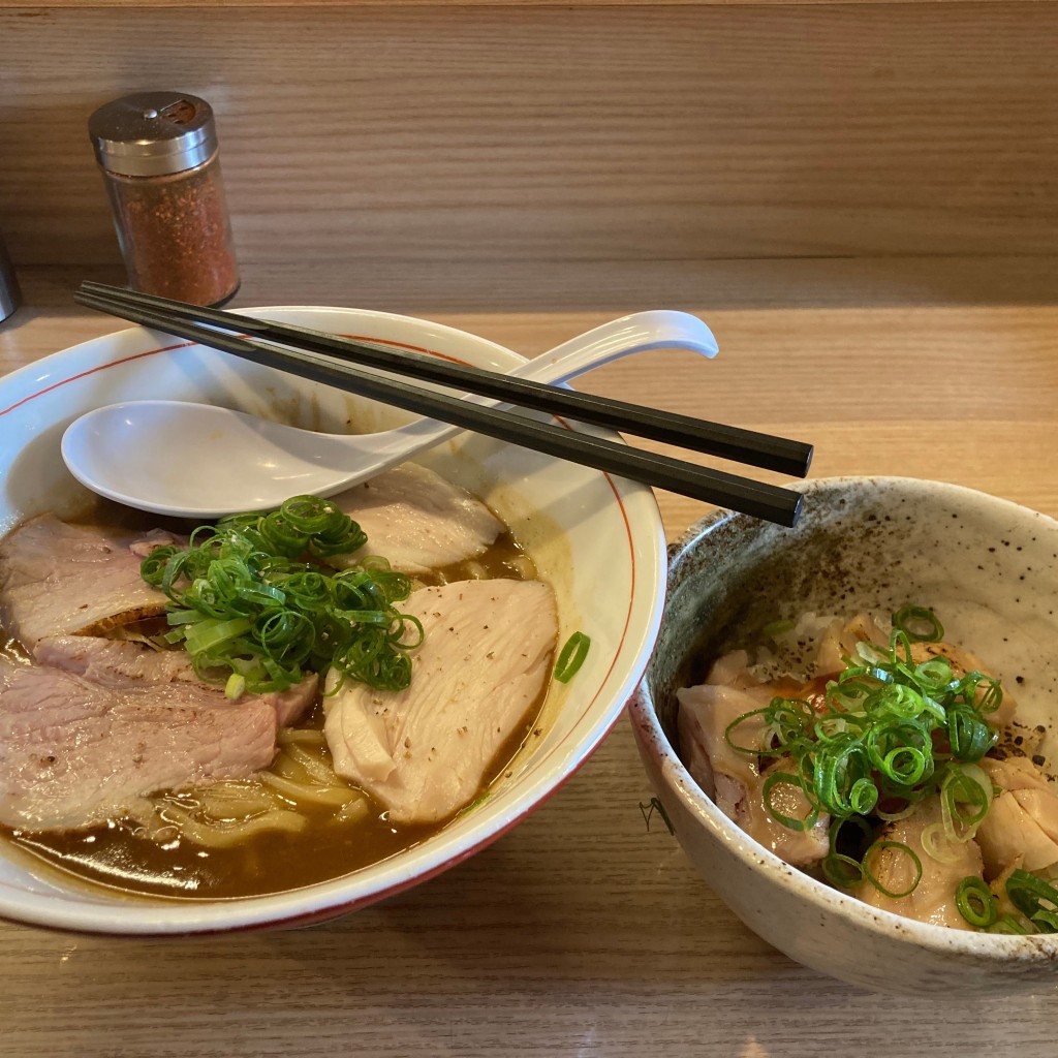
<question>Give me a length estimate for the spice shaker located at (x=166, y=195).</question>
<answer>approximately 8.2 cm</answer>
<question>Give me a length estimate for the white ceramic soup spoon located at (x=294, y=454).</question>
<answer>approximately 19.6 cm</answer>
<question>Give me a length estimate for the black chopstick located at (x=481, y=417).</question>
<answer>approximately 20.6 cm</answer>
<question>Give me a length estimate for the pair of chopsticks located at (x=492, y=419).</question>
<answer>approximately 20.7 cm</answer>
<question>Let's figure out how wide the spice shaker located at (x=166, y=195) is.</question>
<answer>approximately 4.2 cm</answer>
